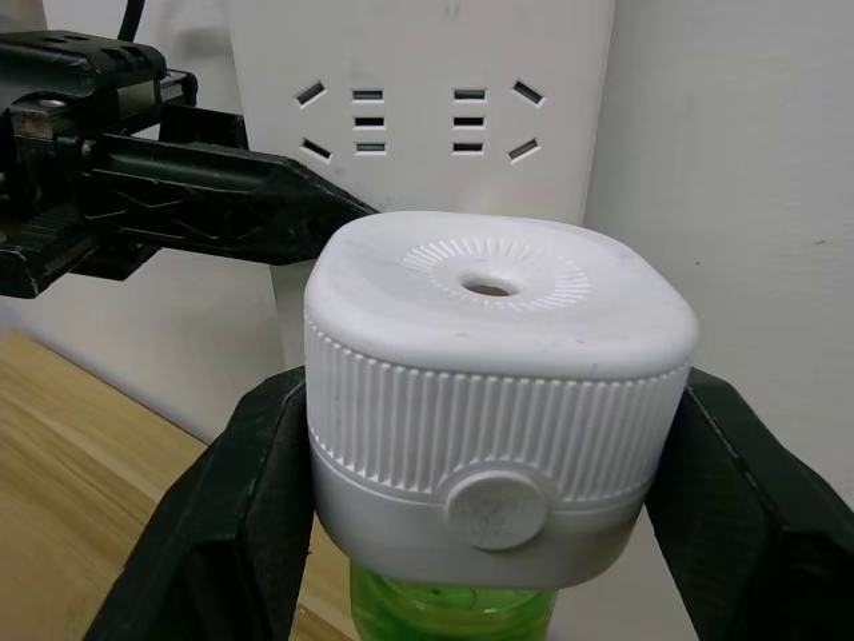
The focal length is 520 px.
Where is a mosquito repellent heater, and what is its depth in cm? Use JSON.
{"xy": [497, 402], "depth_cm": 6.3}
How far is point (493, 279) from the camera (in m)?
0.088
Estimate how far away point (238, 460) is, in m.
0.066
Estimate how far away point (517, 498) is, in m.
0.067
